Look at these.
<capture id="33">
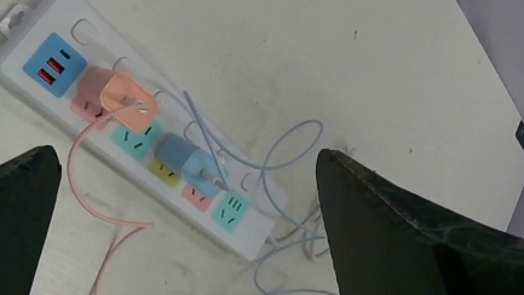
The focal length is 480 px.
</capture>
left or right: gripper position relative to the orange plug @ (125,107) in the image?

Right.

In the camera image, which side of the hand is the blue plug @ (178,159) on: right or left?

Left.

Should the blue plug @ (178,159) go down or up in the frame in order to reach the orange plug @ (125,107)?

Up.

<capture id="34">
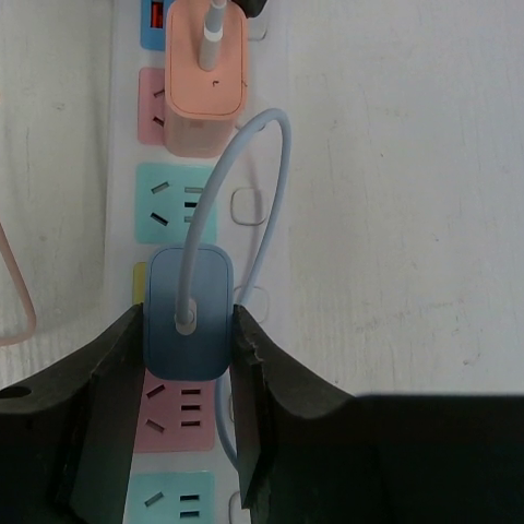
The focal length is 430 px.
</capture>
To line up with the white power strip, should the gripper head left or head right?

Right.

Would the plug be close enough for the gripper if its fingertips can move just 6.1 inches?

Yes.

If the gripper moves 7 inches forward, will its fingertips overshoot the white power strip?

Yes.

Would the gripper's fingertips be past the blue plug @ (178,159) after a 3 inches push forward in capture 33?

No.

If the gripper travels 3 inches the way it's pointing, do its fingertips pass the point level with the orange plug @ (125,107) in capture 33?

No.

